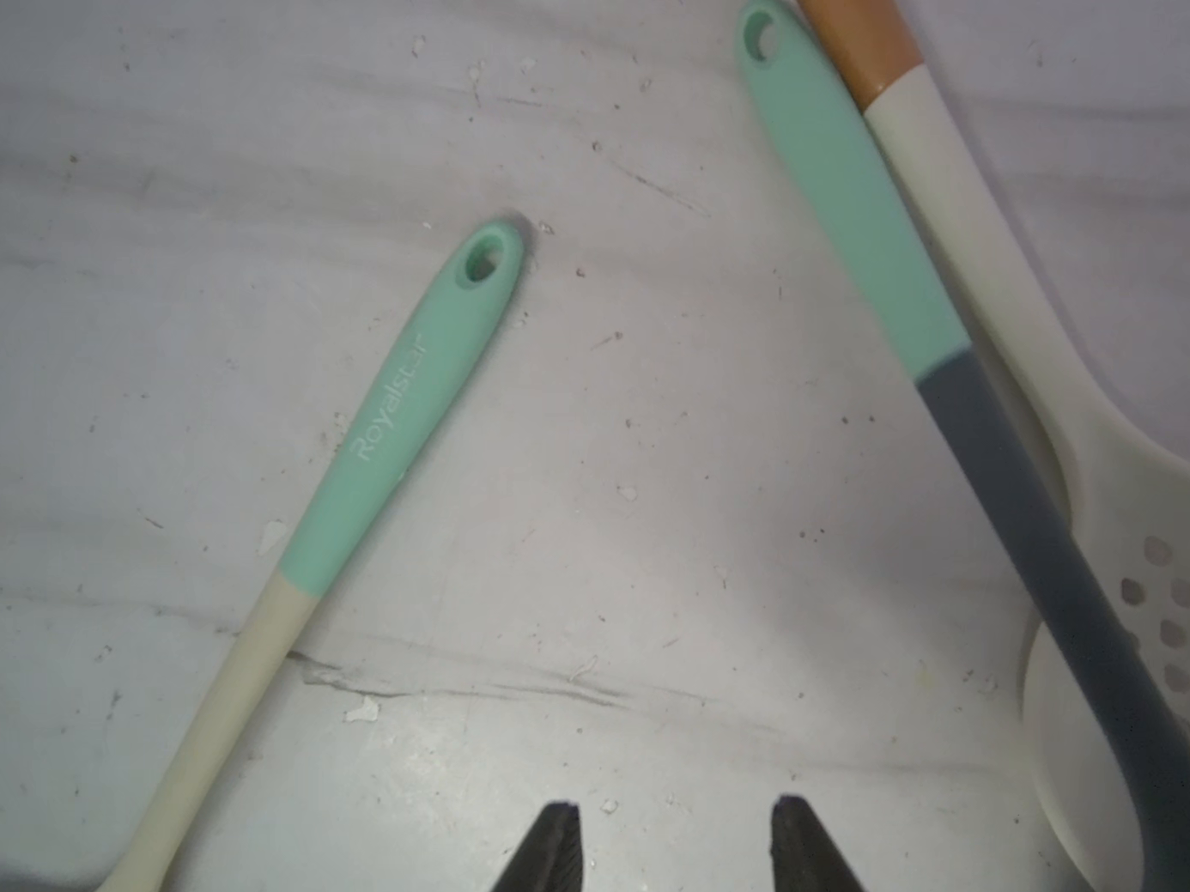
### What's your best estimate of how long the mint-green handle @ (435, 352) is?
10.9 cm

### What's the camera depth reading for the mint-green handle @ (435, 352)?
15.7 cm

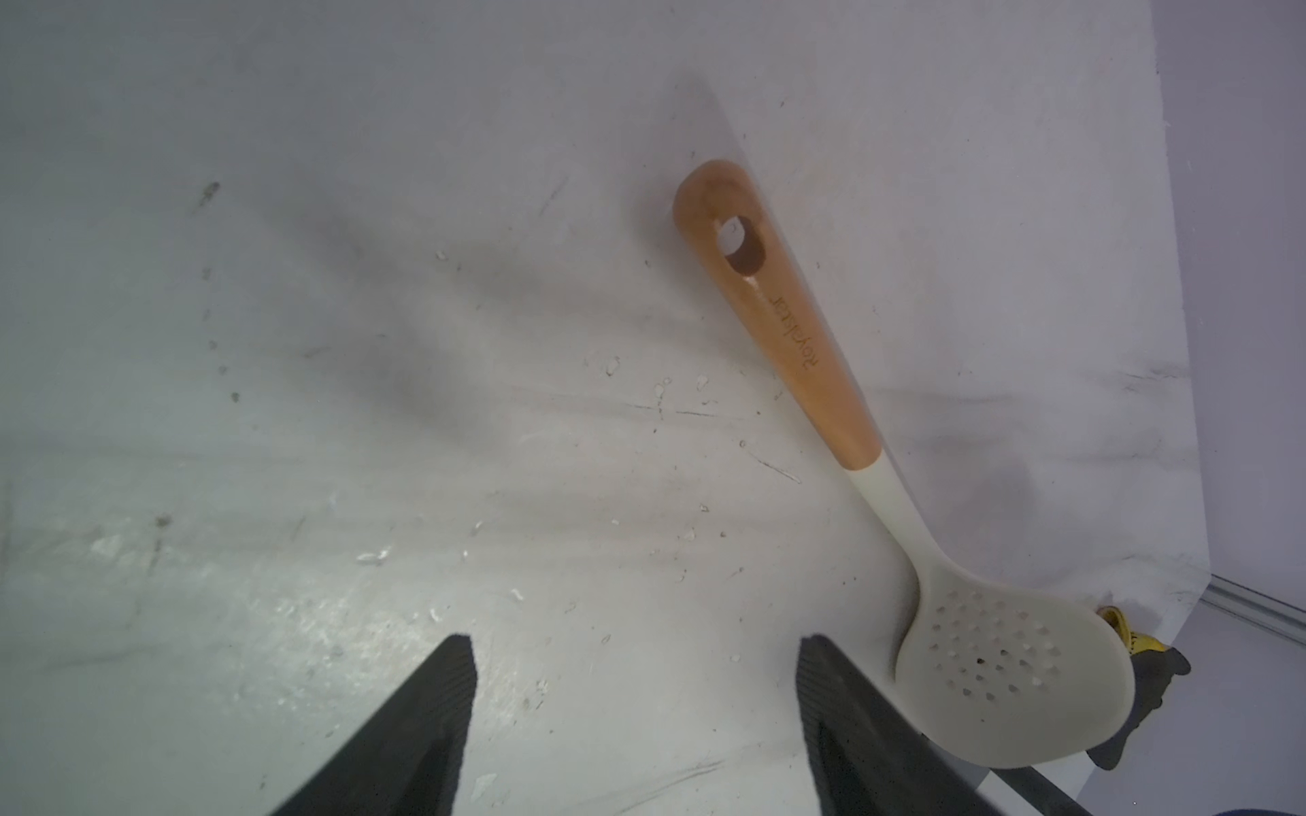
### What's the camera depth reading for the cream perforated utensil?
24.6 cm

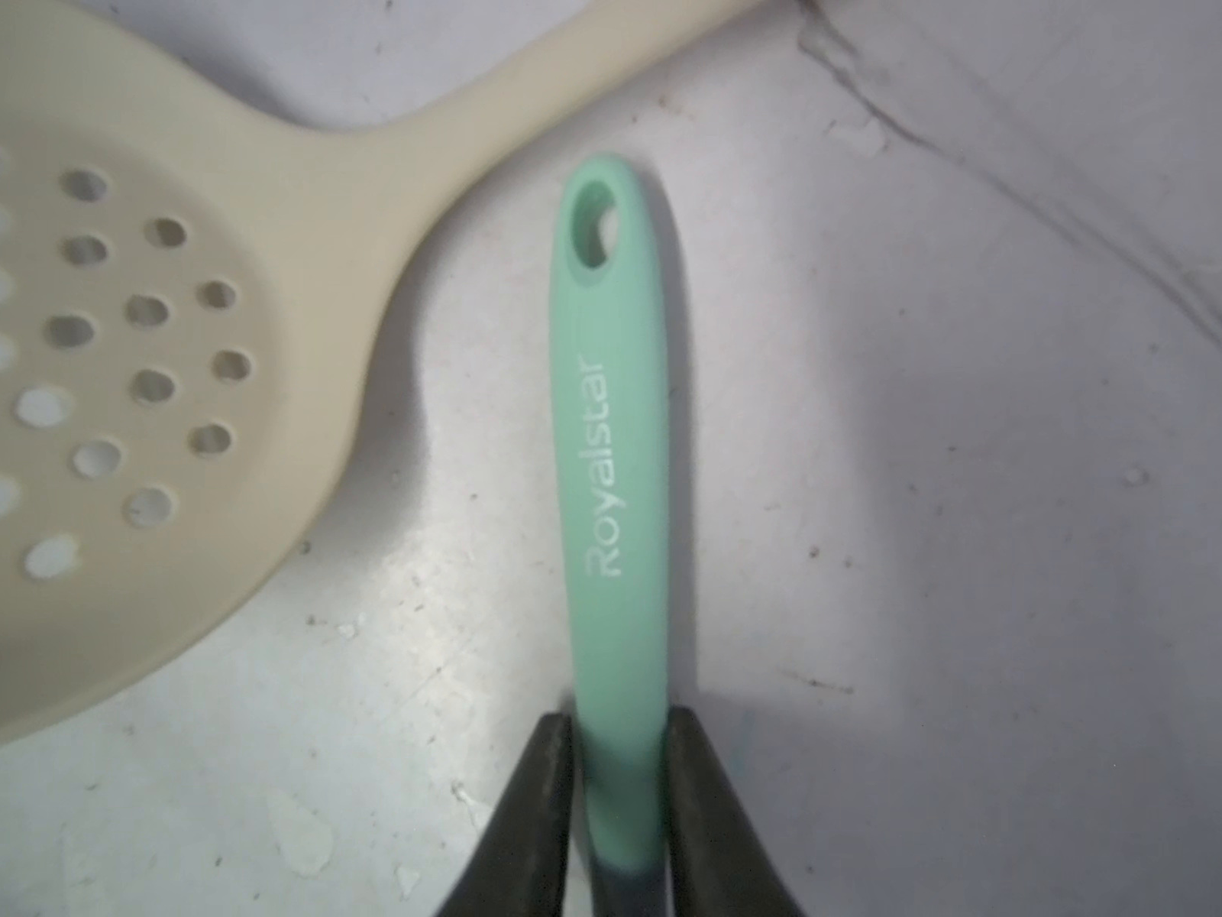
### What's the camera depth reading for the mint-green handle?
8.3 cm

